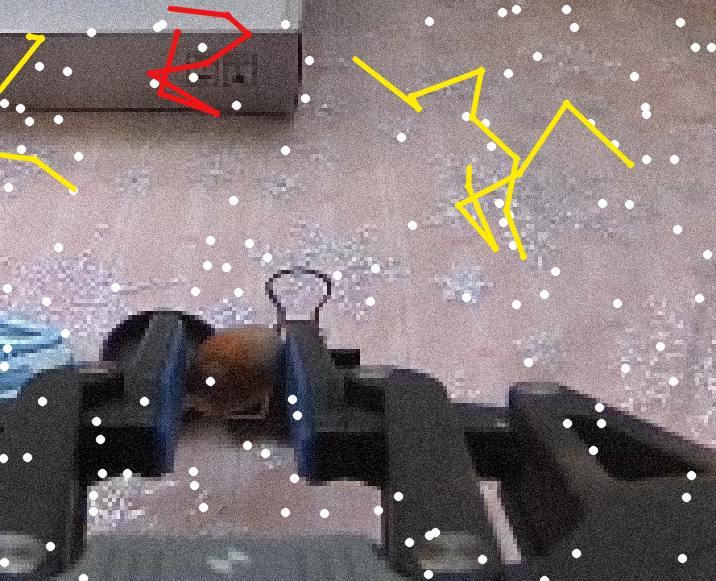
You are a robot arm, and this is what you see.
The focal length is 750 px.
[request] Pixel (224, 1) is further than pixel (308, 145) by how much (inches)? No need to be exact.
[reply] about 4 inches
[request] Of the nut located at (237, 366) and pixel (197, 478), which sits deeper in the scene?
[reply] pixel (197, 478)
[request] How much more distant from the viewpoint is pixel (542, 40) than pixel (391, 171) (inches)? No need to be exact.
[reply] about 4 inches
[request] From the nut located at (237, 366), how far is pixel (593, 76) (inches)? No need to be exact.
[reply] about 11 inches
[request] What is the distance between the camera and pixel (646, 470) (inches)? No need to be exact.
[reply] about 3 inches
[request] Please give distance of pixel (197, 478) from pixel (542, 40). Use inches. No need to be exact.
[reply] about 12 inches
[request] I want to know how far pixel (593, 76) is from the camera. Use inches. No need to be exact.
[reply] about 14 inches
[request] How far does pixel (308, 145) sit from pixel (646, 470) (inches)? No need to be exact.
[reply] about 9 inches
